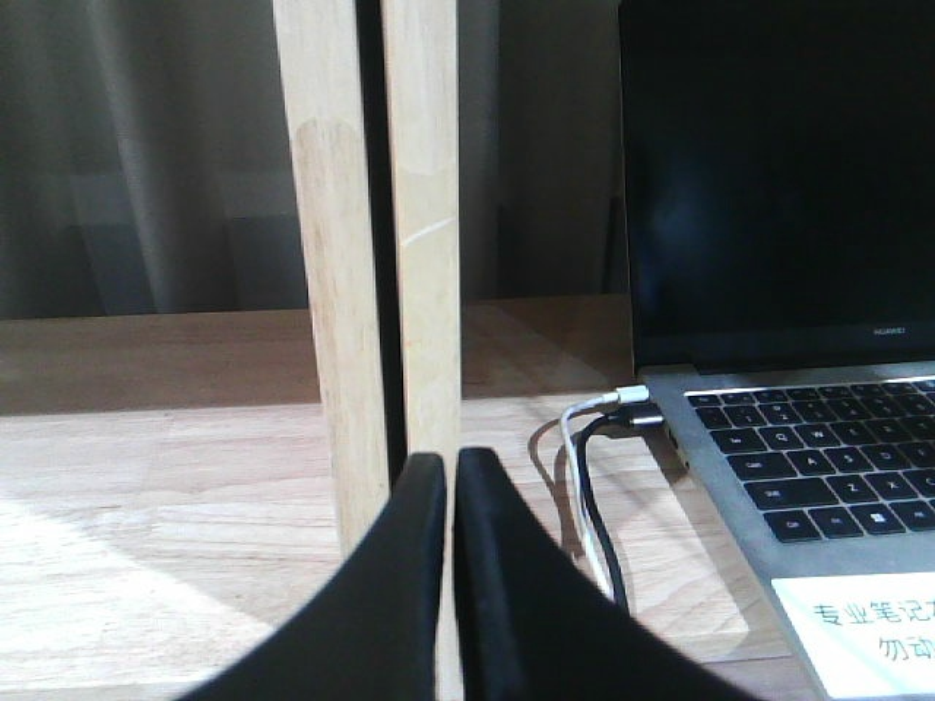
[request] Estimate how much forward motion is left before the fingertips draw level with the laptop.
[reply] 32.4cm
[request] What's the lateral misalignment of the laptop relative to the jaws?
[reply] right by 19.3cm
